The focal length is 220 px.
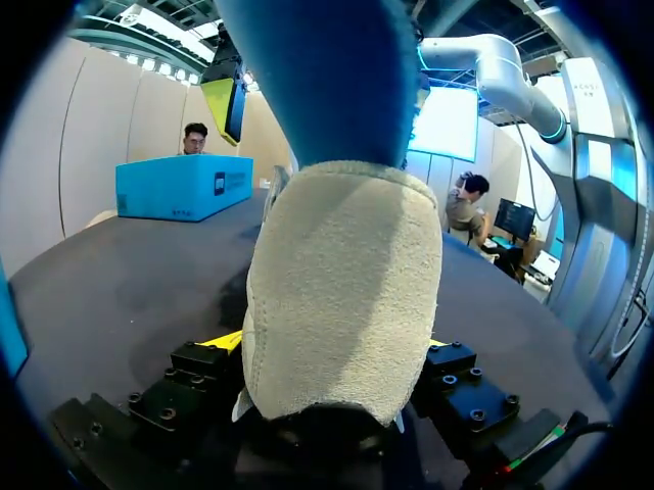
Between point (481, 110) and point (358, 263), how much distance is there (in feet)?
9.674

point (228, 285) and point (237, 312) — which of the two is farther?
point (228, 285)

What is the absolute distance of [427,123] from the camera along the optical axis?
1454mm

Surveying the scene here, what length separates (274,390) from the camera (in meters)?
0.053

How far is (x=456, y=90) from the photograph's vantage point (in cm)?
117.7

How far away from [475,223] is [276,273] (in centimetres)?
192.9

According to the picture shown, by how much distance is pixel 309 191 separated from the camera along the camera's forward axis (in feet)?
0.208

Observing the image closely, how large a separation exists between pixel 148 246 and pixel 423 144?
1908mm

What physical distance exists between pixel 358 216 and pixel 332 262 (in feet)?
0.048

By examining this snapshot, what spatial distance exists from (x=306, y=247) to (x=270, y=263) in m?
0.012

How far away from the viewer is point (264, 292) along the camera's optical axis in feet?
0.202

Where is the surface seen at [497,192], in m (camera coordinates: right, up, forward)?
(2.082, 0.698, 1.932)

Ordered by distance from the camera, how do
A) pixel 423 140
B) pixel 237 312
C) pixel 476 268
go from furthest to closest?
pixel 423 140 > pixel 476 268 > pixel 237 312

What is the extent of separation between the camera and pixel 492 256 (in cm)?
159.3

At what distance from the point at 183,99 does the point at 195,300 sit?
105.60 inches

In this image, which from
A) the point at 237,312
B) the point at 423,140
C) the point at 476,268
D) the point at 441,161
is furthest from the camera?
the point at 441,161

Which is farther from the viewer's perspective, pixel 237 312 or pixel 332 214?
pixel 237 312

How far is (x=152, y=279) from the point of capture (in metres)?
0.186

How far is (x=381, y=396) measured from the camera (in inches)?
2.01

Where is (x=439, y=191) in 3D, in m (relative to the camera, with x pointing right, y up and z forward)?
(1.175, 0.601, 1.933)

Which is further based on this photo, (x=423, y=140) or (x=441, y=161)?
(x=441, y=161)

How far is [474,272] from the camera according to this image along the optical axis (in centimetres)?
32.1

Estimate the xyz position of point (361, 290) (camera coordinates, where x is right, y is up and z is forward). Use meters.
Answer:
(0.010, -0.011, 0.057)
